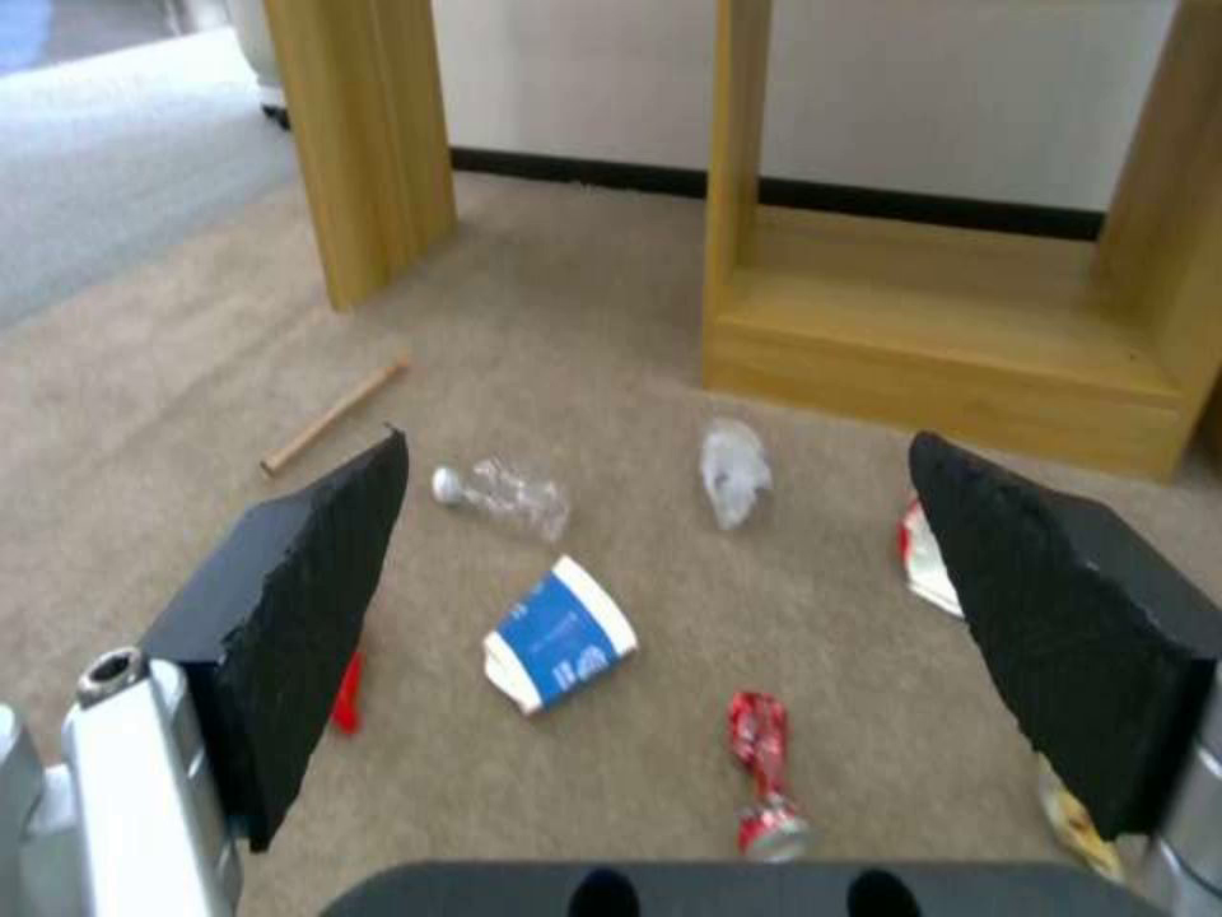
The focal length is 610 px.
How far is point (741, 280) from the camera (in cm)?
91.5
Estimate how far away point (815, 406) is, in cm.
84.0
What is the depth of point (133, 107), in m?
2.281
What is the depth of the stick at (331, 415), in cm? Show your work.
Real size: about 25.6 cm
Edges: (263, 471), (406, 355)
Apparent size = sqrt((406 - 263)^2 + (471 - 355)^2) = 184 px
Distance = focal length * real size / apparent size = 610 * 25.6 / 184 = 84.9 cm
